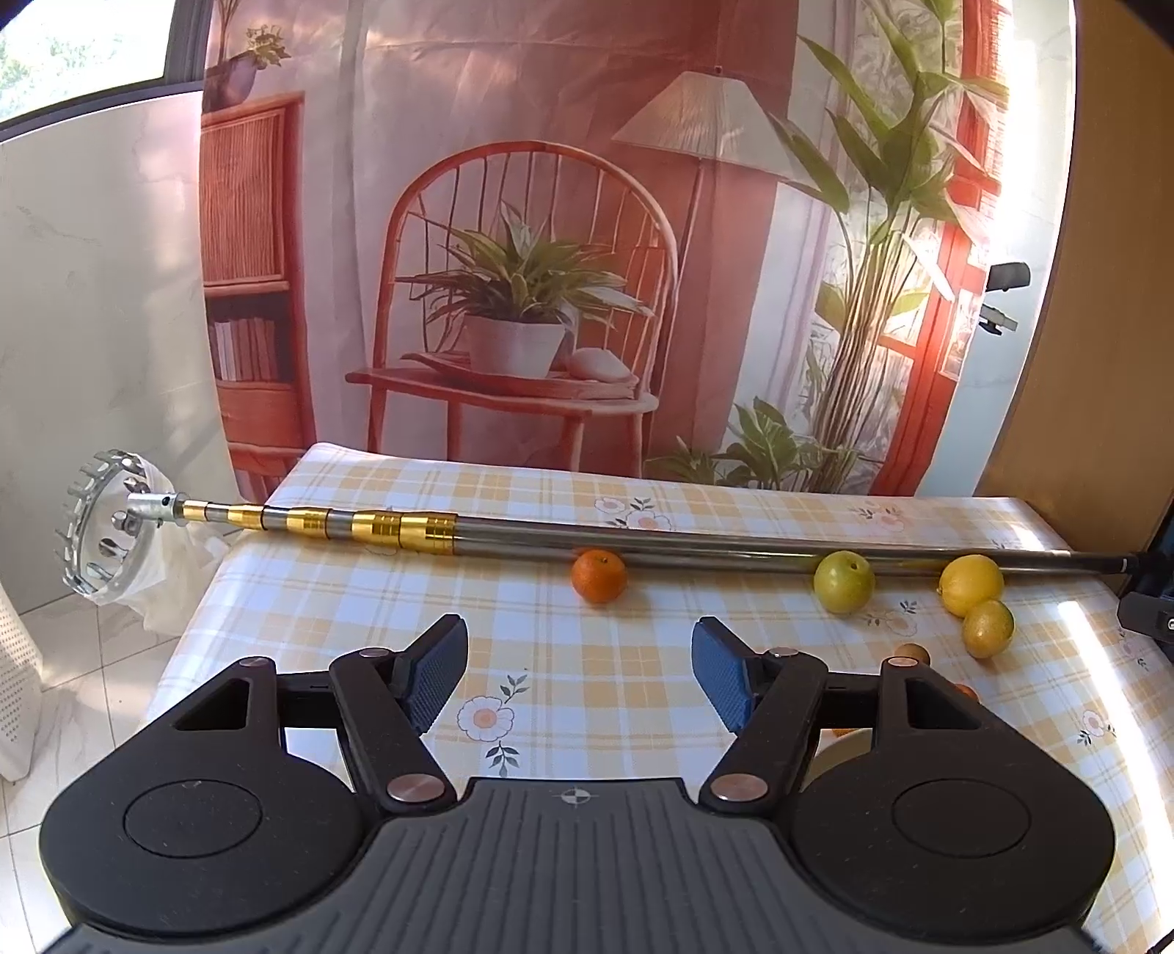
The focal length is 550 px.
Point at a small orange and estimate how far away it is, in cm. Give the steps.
Position in the image: (596, 574)
Edge pixels: (571, 576), (626, 576)
Apparent size = 626 − 571 = 55 px
True size ≈ 3.7 cm
Distance = focal length × true size ÷ apparent size = 550 × 3.7 ÷ 55 = 37.0 cm
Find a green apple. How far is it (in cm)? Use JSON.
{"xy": [845, 581], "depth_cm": 36.5}
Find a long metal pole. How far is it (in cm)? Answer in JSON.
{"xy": [425, 531], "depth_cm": 38.4}
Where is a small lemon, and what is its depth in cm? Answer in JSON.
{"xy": [972, 577], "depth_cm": 36.2}
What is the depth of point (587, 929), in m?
0.039
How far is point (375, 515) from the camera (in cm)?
38.7
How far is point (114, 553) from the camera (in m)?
0.360
